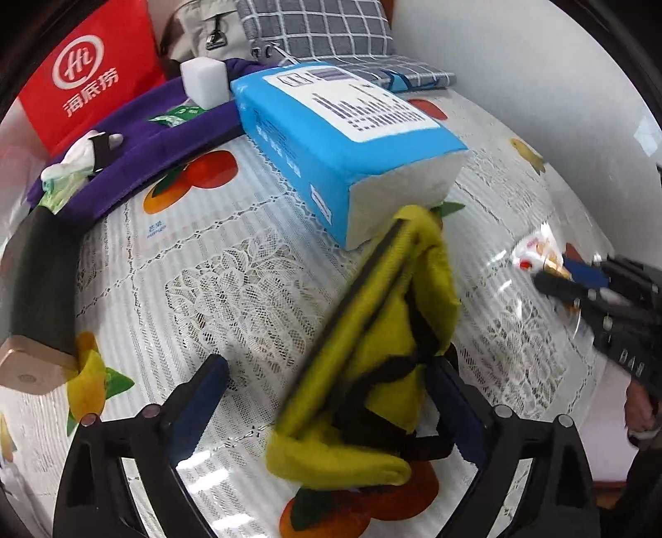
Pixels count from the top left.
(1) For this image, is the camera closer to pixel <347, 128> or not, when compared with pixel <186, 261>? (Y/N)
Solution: Y.
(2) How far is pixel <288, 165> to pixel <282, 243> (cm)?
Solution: 4.9
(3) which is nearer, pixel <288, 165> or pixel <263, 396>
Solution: pixel <263, 396>
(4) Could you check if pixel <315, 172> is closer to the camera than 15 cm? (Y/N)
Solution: Y.
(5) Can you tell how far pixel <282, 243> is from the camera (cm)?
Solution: 14.5
